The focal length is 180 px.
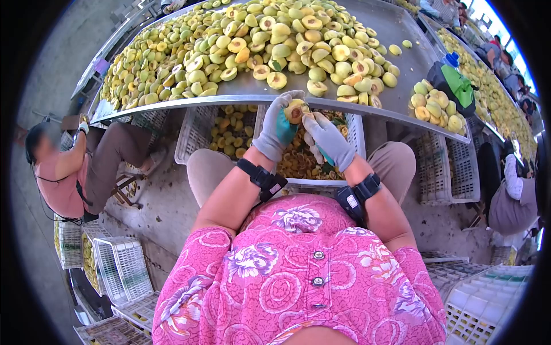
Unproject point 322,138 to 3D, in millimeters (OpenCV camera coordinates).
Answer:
(82, -74, 332)

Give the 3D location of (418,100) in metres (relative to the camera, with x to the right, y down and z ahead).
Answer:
(0.500, -0.271, 0.447)

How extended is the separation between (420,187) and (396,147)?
0.688 m

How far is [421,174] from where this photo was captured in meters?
0.847

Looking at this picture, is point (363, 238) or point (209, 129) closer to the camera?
point (363, 238)

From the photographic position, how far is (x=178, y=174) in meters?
0.966

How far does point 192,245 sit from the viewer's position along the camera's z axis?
9.32 inches

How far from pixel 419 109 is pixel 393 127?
304 millimetres

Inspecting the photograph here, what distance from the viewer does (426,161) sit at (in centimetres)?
77.6

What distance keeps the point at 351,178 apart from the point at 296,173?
425 mm

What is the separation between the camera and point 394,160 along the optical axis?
39.2 centimetres

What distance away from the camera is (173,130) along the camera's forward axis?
103.9 centimetres

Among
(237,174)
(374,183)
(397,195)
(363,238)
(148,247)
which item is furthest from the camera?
(148,247)

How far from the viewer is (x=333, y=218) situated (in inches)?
12.16

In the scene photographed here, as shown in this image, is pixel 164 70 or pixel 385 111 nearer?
pixel 385 111

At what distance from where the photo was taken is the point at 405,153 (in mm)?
388

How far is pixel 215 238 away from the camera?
260 millimetres

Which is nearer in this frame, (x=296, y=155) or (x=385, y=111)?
(x=385, y=111)

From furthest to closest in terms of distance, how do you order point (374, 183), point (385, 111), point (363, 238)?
point (385, 111) > point (374, 183) > point (363, 238)

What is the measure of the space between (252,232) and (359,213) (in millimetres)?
208

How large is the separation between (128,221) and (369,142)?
5.710ft

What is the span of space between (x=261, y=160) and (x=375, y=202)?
24.3 centimetres

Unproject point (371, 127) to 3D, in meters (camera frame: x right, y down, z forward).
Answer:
(0.526, -0.281, 0.899)
